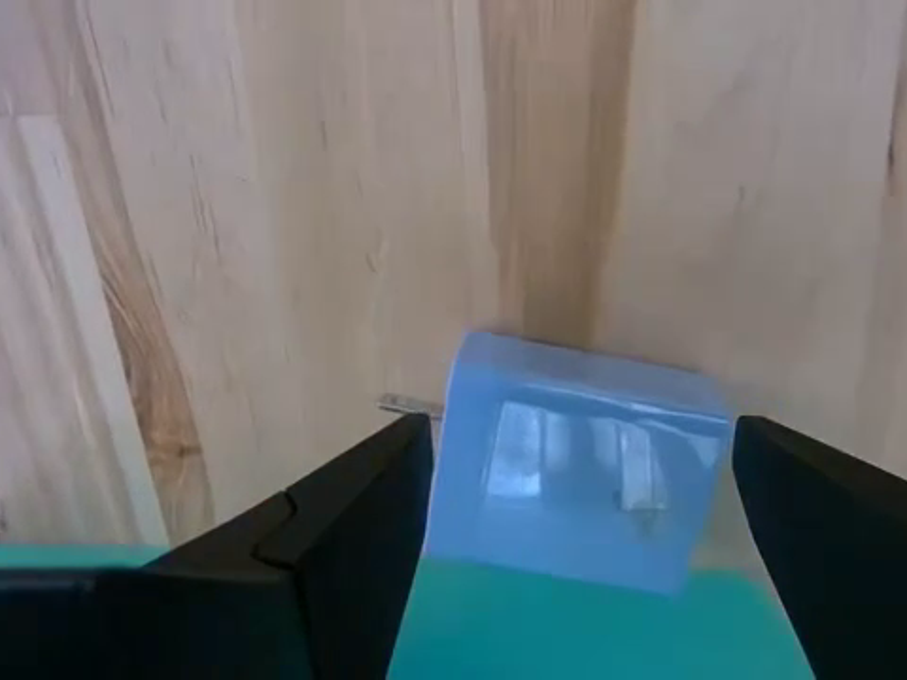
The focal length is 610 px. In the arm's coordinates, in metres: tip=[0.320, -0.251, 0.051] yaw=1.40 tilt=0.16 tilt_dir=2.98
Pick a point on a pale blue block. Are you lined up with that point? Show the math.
Pale blue block: pixel (577, 463)
Spot straight below the gripper: (574, 415)
Gap right in the image ~ 0.001 m
Gap up in the image ~ -0.011 m
Image right, in the arm's axes = (cos(yaw), sin(yaw)) = (cos(1.40), sin(1.40)) = (0.170, 0.985)
Image up, in the arm's axes = (-sin(yaw), cos(yaw)) = (-0.985, 0.170)
Move = gap right * image right + gap up * image up = 0.001 * (0.170, 0.985) + (-0.011) * (-0.985, 0.170) = (0.011, -0.001) m
Target = tip + move = (0.320, -0.251) + (0.011, -0.001) = (0.331, -0.252) m
Distance to move = sqrt(0.011**2 + (-0.001)**2) = 0.011 m
Lined up (within 0.02 m)? 0.011 < 0.02, so yes
